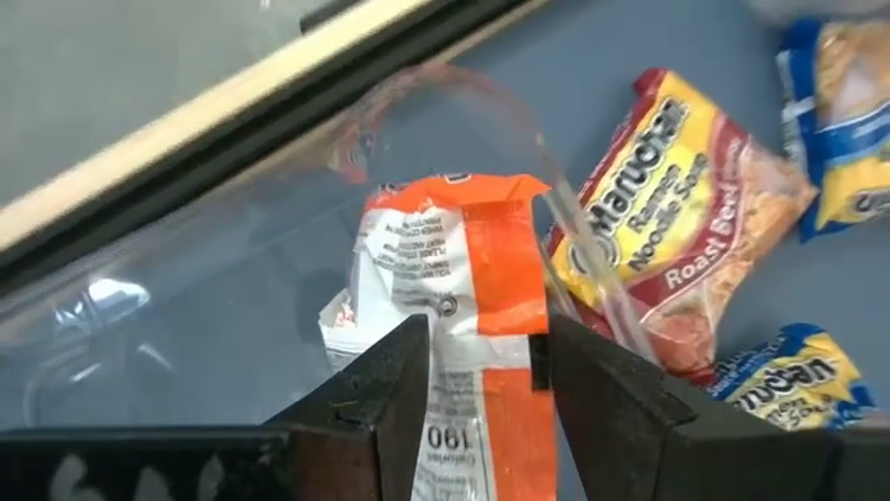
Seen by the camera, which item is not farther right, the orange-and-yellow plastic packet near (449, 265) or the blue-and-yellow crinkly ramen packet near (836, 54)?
the orange-and-yellow plastic packet

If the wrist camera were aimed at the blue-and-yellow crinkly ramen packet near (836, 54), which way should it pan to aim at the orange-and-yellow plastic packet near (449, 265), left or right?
left

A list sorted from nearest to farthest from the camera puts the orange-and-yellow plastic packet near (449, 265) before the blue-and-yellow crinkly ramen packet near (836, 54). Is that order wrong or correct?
correct

